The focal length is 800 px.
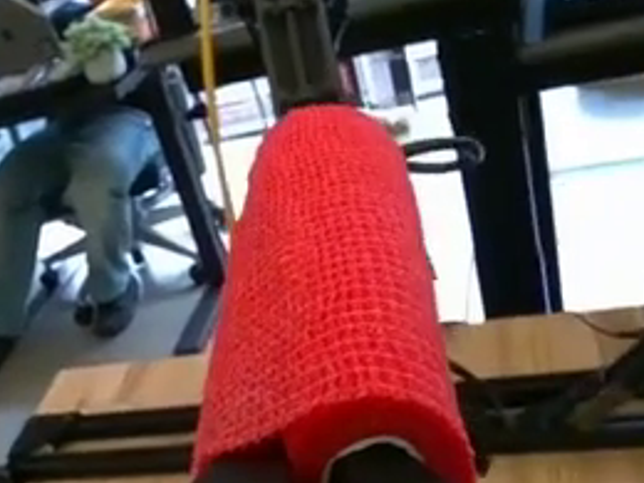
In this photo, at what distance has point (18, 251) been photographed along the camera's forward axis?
92.46 inches

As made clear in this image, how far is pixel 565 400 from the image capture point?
0.636 metres

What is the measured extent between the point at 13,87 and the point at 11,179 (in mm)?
426

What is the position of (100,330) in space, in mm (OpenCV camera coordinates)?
(-693, 277, 2421)

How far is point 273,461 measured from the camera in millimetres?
87

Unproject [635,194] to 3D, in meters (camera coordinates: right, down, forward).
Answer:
(0.838, -0.120, 2.324)

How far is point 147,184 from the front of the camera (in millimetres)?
2417

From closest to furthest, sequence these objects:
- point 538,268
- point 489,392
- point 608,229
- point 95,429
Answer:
point 489,392 < point 95,429 < point 538,268 < point 608,229

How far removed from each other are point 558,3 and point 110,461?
0.641 m

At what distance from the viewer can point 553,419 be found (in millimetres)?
639

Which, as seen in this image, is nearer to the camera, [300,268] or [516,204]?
[300,268]

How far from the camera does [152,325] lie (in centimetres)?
240.5

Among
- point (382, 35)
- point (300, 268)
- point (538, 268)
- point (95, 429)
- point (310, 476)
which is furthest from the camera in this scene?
point (538, 268)

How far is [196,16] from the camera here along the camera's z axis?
1004 millimetres

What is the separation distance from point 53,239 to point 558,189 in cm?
168.3

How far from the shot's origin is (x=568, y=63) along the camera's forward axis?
86.1 cm

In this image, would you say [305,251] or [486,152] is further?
[486,152]

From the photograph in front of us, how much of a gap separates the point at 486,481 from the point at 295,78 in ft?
1.148

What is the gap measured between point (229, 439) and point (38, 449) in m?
0.752

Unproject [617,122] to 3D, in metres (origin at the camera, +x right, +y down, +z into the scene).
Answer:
(0.926, -0.369, 2.737)

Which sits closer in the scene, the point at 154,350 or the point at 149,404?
the point at 149,404

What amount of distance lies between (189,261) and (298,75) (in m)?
2.248

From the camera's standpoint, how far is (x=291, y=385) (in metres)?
0.096
